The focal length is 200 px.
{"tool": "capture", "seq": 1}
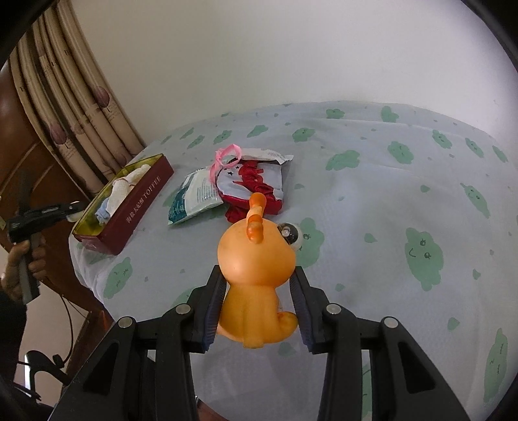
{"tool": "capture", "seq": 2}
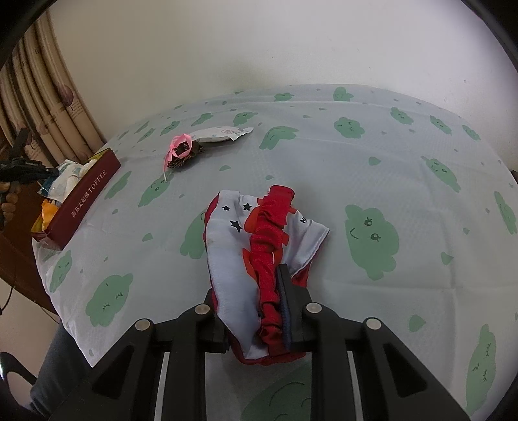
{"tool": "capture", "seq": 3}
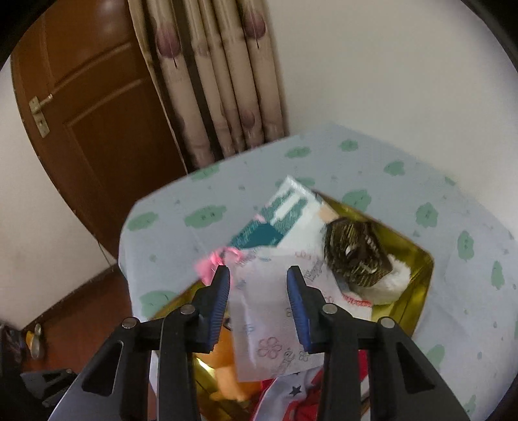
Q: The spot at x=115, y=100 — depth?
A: 46.8 centimeters.
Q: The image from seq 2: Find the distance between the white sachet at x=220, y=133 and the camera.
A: 23.7 centimeters.
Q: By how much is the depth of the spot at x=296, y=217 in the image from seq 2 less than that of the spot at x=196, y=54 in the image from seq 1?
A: 29.8 centimeters.
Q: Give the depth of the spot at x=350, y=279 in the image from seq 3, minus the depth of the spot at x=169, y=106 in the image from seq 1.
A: -49.8 centimeters.
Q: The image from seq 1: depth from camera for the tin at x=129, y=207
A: 29.9 centimeters.
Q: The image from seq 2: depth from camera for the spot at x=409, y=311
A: 8.8 centimeters.
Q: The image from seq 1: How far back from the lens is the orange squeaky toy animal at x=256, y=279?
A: 9.2 centimeters.
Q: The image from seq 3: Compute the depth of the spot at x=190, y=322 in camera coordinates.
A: 7.1 centimeters.
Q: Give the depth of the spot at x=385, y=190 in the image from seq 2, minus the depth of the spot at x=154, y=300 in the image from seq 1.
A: -4.1 centimeters.
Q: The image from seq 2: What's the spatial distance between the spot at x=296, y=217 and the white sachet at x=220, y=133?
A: 16.9 centimeters.
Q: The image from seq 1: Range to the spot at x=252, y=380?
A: 11.7 centimeters.
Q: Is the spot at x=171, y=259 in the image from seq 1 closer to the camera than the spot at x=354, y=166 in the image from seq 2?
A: No.
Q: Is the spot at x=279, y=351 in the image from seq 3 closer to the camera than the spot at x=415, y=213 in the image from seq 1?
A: Yes.
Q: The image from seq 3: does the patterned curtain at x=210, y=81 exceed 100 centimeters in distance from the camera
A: No.
